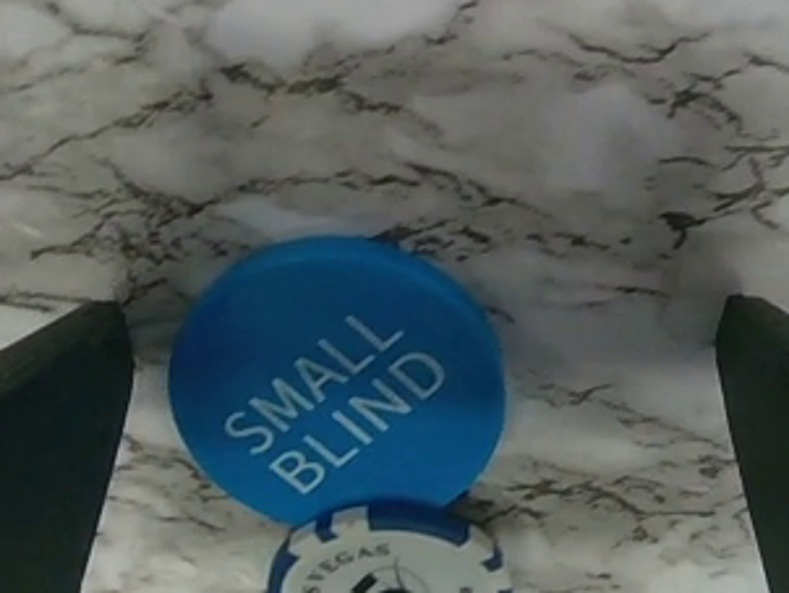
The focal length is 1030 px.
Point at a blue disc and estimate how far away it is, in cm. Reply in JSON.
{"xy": [338, 369], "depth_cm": 14.9}
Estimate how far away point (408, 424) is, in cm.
15.3
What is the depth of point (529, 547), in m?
0.170
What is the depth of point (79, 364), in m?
0.127
